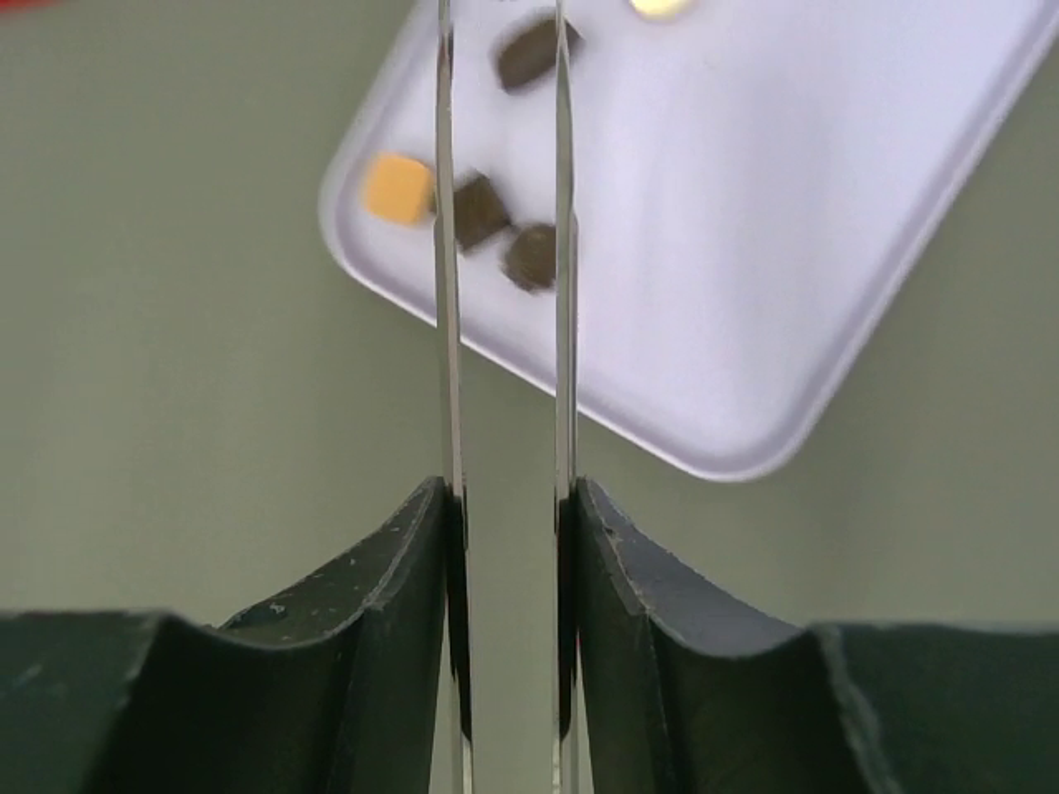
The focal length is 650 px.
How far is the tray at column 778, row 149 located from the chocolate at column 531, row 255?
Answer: 0.110 metres
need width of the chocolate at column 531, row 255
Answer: 0.021 metres
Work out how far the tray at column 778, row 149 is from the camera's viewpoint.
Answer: 0.264 metres
